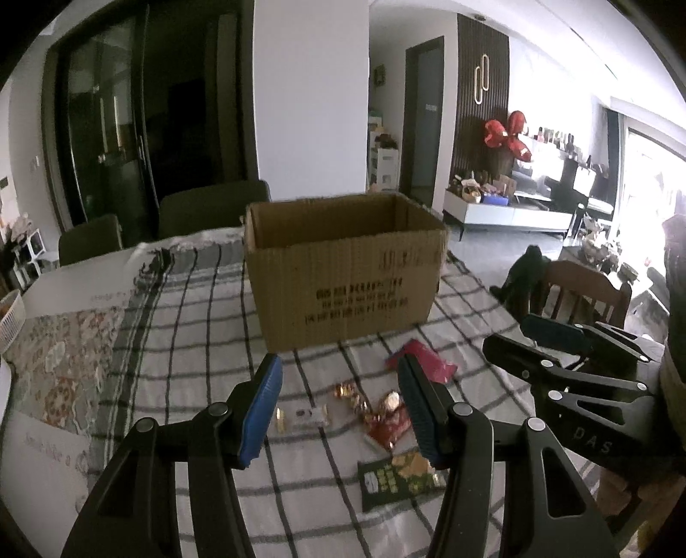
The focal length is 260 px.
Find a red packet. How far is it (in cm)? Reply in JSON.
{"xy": [388, 427], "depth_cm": 23.1}
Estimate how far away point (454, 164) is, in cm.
215.4
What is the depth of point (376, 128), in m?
3.355
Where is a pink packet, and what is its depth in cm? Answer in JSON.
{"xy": [429, 363], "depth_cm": 29.2}
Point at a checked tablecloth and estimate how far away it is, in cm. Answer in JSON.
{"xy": [193, 344], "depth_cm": 33.3}
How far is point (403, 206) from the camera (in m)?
0.376
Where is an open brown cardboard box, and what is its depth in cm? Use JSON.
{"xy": [343, 266], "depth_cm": 26.8}
